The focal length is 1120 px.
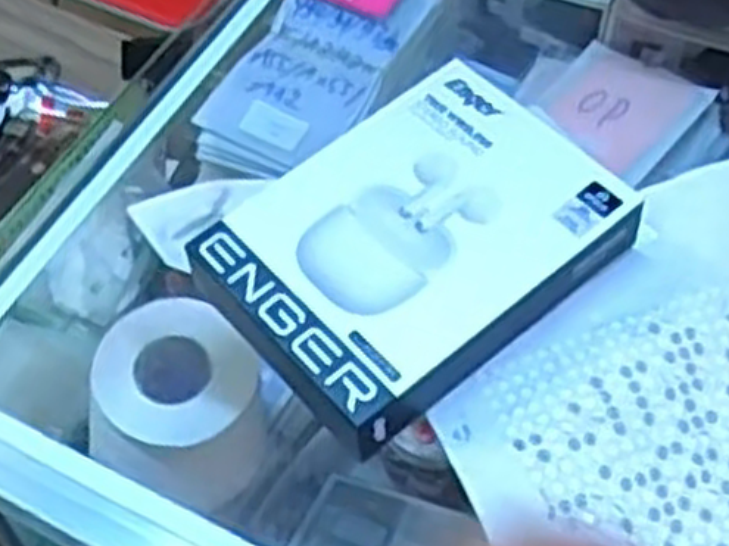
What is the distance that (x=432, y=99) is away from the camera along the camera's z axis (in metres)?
0.51

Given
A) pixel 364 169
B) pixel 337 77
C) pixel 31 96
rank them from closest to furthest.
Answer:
1. pixel 364 169
2. pixel 337 77
3. pixel 31 96

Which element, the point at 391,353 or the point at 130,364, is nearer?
the point at 391,353

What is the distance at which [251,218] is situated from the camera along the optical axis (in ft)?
1.57

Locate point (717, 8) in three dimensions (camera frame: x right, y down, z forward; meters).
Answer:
(0.197, -0.148, 0.627)

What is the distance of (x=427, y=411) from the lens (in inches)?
18.07

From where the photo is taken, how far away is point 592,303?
0.48 m

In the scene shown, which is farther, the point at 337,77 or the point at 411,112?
the point at 337,77

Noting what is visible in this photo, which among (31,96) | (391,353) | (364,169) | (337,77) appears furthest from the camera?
(31,96)

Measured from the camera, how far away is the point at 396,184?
0.48 meters

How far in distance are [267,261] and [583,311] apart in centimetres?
13.6

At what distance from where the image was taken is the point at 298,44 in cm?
64.7

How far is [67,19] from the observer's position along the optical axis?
1.17 metres

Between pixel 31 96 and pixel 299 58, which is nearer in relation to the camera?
pixel 299 58

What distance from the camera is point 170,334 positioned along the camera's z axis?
667mm

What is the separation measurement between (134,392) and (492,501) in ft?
0.89

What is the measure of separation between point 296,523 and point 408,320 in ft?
1.10

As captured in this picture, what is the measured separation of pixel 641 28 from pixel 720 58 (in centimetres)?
4.9

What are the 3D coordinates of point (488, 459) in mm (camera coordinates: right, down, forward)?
(48, 73, 443)

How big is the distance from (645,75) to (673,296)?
229 mm

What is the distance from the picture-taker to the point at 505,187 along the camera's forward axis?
47.6cm

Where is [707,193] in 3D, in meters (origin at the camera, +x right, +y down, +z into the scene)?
(0.157, -0.037, 0.520)

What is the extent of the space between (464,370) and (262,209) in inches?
4.31
